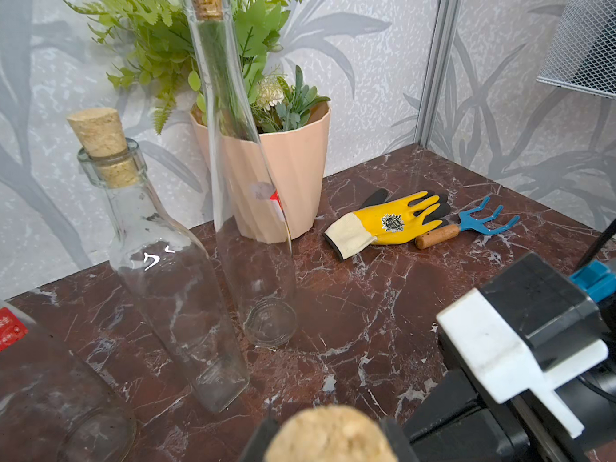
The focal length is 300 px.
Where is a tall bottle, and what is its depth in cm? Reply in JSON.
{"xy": [161, 265], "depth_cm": 19.8}
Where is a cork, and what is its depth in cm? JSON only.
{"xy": [96, 125], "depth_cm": 15.0}
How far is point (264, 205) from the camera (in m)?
0.258
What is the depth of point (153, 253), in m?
0.194
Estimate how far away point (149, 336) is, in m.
0.384
